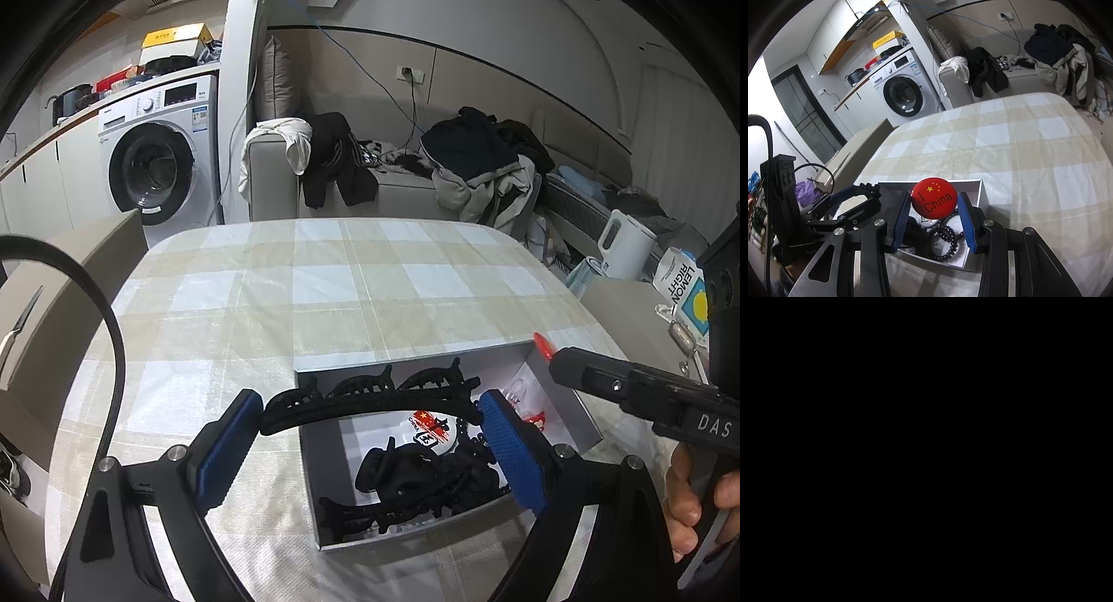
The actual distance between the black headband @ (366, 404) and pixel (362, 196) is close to 103 centimetres.
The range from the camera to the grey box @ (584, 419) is 14 centimetres.
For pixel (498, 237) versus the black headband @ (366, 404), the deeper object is pixel (498, 237).
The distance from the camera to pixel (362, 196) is 101 centimetres.
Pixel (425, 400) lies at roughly 11 centimetres from the camera.
